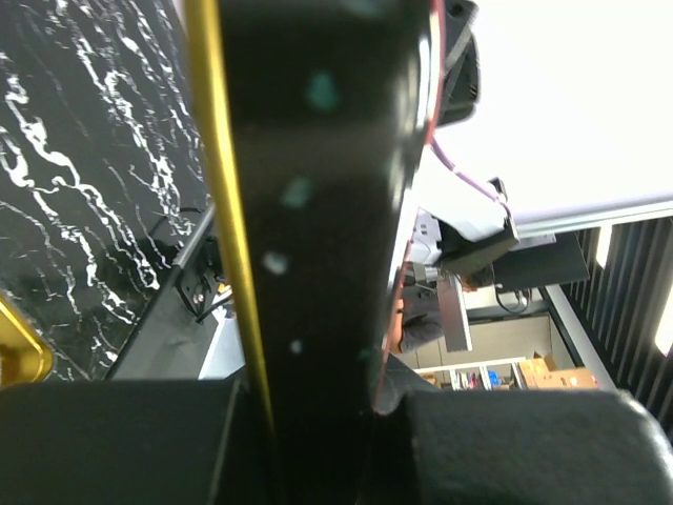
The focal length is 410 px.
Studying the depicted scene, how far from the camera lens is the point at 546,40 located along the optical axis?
0.684 meters

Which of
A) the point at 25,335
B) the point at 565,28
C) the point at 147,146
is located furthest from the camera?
the point at 565,28

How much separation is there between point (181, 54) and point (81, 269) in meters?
0.418

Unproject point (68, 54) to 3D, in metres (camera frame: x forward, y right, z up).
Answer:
(0.404, -0.268, 0.201)

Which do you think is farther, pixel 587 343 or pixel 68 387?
pixel 587 343

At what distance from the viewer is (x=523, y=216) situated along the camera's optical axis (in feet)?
3.224

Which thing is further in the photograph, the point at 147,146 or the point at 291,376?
the point at 147,146

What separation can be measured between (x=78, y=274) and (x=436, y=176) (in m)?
0.361

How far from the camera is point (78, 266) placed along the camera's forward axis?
1.228ft

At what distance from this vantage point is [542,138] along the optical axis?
822mm

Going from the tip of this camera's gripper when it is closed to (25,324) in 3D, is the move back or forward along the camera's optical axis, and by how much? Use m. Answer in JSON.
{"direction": "forward", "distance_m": 0.116}

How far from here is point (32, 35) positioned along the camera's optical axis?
36.5cm

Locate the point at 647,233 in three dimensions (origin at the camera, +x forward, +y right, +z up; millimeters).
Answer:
(2832, 2160, 162)

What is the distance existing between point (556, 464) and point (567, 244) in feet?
3.560

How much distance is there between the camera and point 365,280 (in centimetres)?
6.2

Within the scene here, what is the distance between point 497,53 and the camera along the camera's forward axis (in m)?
0.698

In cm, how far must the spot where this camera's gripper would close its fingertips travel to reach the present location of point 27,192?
32.4

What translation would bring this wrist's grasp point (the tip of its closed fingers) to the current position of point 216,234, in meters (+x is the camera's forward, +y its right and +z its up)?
(0.476, -0.184, 0.053)

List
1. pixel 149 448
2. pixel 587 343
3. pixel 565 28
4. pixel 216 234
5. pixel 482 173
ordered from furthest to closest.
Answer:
pixel 587 343, pixel 482 173, pixel 565 28, pixel 216 234, pixel 149 448

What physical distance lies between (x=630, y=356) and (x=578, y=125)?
10.296ft

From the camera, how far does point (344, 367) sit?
2.74 inches

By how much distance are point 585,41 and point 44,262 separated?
83.3 centimetres

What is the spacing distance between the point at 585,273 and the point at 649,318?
2583mm

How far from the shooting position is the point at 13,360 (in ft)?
0.912

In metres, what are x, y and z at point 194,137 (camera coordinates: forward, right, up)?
(0.632, -0.223, 0.184)

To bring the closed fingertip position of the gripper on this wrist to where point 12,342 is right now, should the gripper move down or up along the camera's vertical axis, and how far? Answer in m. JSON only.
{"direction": "down", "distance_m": 0.039}

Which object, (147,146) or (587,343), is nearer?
(147,146)
